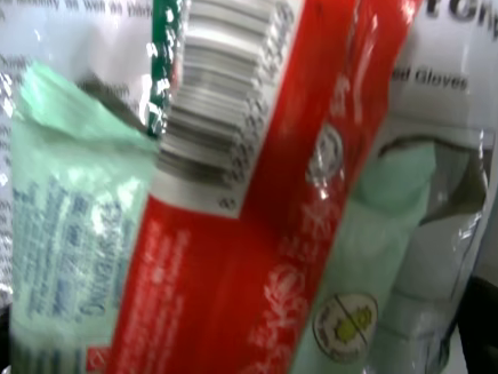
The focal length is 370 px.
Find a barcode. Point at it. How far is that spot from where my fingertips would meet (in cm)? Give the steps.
Where the fingertips would meet: at (266, 300), depth ≈ 9.5 cm
Barcode: at (243, 9), depth ≈ 4.7 cm
Ahead = object depth - fingertip depth = 4.7 - 9.5 = -4.8 cm
Right of the fingertips ≈ -0.2 cm
Down from the fingertips ≈ -5.4 cm
Straight-line distance = √(ahead² + right² + down²) = √((-4.8)² + (-0.2)² + (-5.4)²) = 7.2 cm
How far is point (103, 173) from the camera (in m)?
0.061
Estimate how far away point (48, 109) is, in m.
0.067
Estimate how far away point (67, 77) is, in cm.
7.7
